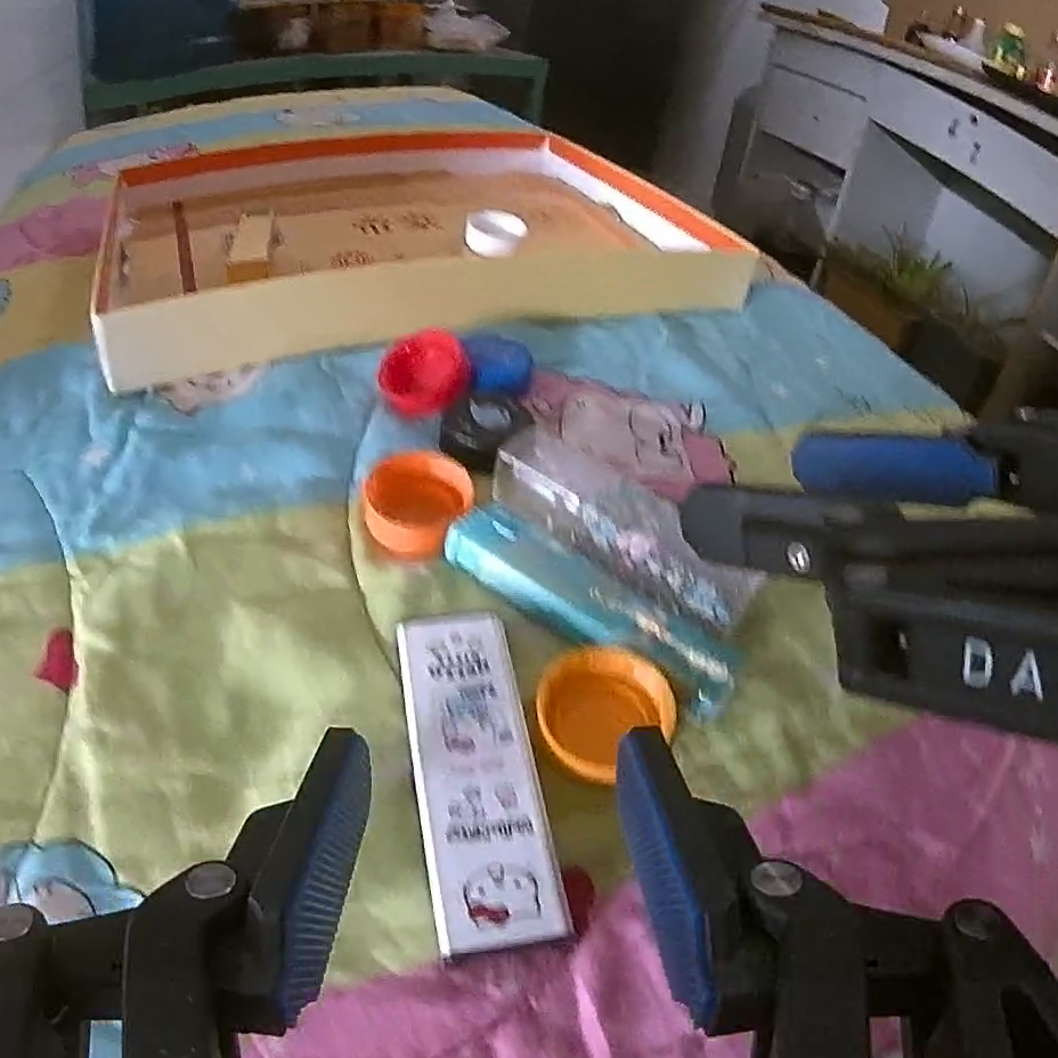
Seen from the camera, the teal box at pixel column 586, row 605 lies at a depth of 170 millimeters.
For the counter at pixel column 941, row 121 versus the white printed box at pixel column 485, row 772, closer to the camera is the white printed box.
The real width of the white printed box at pixel column 485, row 772 is roughly 25 millimeters.
